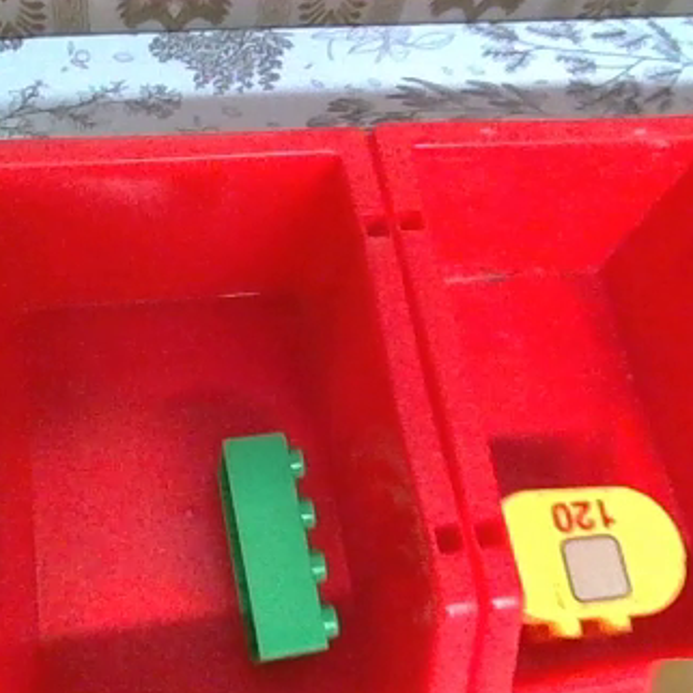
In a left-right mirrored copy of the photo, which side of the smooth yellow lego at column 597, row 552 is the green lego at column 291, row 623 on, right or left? Right.
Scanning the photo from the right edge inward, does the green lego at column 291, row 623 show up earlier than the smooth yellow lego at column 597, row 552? No.
